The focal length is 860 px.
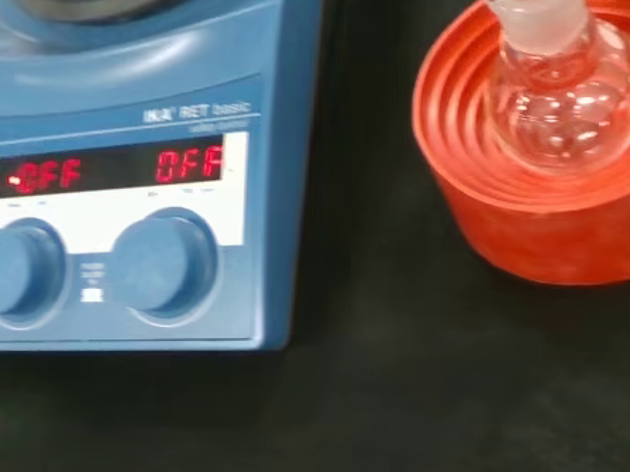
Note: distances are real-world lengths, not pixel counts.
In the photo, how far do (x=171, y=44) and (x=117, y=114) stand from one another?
32mm

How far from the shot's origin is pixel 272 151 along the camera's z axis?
28.9cm

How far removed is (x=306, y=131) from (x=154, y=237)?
67 mm

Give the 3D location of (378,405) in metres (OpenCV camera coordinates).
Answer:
(0.021, 0.055, 0.280)

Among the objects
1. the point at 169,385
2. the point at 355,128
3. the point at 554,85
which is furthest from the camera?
the point at 355,128

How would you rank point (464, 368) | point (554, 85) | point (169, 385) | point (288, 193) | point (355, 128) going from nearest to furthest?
point (554, 85), point (464, 368), point (288, 193), point (169, 385), point (355, 128)

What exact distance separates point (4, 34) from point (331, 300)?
17.5 cm

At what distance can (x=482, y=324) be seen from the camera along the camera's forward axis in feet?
0.92

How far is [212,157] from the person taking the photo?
0.30 meters

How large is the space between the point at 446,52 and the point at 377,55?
7.8 cm

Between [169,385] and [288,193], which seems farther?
[169,385]

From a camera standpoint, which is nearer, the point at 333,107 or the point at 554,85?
the point at 554,85

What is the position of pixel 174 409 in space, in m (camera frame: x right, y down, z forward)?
(-0.050, 0.061, 0.310)

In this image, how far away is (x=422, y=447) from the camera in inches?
10.52

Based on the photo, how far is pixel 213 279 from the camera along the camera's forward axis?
11.29 inches

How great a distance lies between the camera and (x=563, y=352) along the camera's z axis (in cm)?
26.5

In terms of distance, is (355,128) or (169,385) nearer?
(169,385)

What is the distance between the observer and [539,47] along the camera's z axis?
9.03 inches

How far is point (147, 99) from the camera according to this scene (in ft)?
1.03

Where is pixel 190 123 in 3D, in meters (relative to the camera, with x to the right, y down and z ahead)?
(-0.043, -0.040, 0.303)

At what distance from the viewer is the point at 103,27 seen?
0.34 metres

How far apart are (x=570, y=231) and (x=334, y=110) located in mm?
135

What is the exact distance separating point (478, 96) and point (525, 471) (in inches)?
4.74
